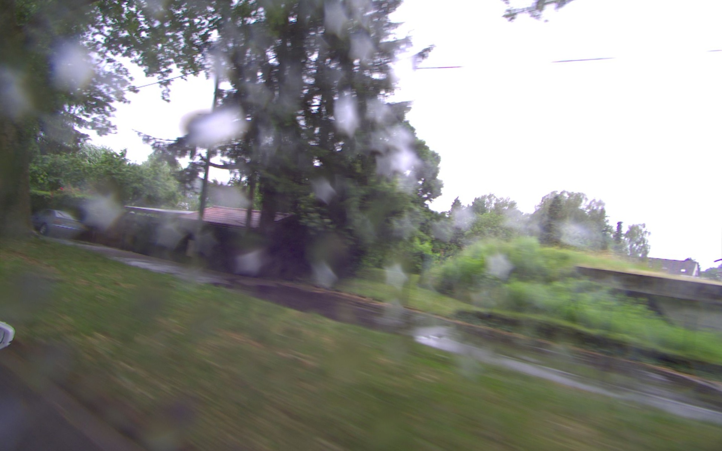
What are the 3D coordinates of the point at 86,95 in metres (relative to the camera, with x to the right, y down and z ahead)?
(-11.24, -5.50, 15.10)

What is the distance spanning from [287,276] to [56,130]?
32.9m

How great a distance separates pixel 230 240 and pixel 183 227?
3.20 m

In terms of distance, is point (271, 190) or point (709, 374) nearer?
point (709, 374)

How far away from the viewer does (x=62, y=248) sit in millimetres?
10165

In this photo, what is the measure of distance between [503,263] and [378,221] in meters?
5.72

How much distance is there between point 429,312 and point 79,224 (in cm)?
1999

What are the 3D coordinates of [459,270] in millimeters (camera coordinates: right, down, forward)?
(4001, 1367, 15321)

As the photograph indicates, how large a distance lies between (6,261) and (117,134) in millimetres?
9939

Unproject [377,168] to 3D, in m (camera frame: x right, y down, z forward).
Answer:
(0.59, -2.55, 14.76)

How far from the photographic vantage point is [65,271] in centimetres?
733

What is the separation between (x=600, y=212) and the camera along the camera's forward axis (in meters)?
63.4

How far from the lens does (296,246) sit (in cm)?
1349

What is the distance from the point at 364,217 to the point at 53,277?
8.06 m

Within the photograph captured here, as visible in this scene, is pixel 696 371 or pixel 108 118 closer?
pixel 696 371

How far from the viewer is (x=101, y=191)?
25.6 meters

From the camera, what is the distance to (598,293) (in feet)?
41.9

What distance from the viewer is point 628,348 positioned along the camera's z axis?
27.6 feet

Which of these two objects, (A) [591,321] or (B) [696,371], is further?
(A) [591,321]

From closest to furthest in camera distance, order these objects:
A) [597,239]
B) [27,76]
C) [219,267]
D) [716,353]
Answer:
[27,76], [716,353], [219,267], [597,239]

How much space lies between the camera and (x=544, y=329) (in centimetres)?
932

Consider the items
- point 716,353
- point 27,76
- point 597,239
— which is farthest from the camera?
point 597,239

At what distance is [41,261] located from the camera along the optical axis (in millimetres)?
8205
